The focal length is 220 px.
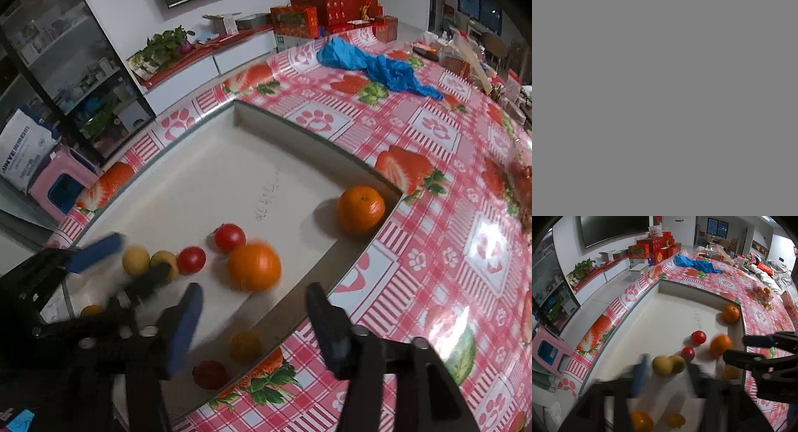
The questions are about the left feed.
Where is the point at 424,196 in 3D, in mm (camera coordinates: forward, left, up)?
(180, -158, 22)

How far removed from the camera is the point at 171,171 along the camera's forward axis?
0.770 feet

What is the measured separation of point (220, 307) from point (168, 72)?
1489 millimetres

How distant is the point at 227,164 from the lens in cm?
22.9

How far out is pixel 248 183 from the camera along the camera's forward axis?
0.212 meters

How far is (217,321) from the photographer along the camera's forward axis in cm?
15.4

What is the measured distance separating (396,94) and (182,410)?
0.464m

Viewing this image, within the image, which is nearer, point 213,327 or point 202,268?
point 213,327

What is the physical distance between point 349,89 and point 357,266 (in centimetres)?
26.2

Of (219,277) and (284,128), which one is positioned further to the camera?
(284,128)

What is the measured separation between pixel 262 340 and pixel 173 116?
10.16 inches

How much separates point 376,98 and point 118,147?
1.481 m

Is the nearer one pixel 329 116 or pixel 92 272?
pixel 92 272

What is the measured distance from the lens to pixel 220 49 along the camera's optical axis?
1230 millimetres

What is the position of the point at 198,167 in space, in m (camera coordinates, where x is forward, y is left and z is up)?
(0.236, 0.075, 0.055)

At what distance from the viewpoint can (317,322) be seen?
86 mm

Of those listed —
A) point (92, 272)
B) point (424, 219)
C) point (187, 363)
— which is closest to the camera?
point (187, 363)

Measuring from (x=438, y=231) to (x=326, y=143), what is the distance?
0.133 m

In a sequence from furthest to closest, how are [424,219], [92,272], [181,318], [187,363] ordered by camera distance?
[92,272], [424,219], [187,363], [181,318]

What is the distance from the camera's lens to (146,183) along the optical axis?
0.719 ft

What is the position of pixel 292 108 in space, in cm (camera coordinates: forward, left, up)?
(26.8, -3.7, 14.3)

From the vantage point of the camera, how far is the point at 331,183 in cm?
19.7

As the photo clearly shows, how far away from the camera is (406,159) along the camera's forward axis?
0.203 m
